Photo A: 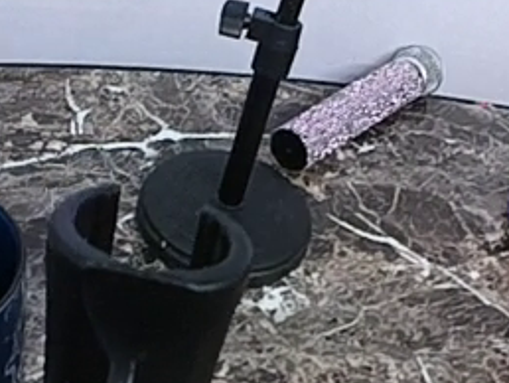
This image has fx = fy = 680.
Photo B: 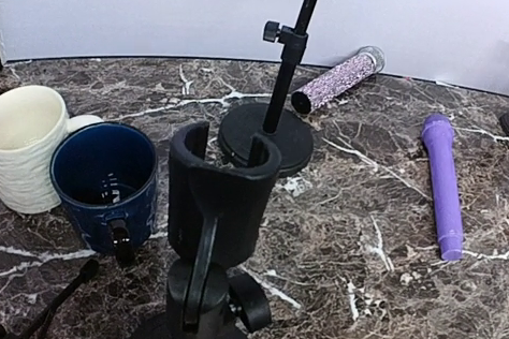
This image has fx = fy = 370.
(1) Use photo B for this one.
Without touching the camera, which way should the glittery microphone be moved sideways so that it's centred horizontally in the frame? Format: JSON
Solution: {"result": "left"}
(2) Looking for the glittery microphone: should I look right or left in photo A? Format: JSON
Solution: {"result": "right"}
